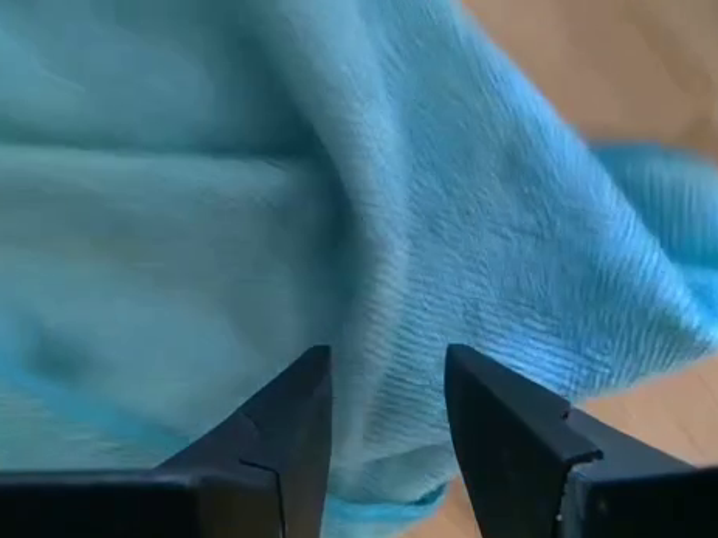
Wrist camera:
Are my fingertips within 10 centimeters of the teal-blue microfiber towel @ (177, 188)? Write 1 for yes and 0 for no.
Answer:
1
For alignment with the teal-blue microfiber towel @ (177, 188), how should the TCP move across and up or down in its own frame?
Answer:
left: 4.9 centimeters and up: 3.5 centimeters
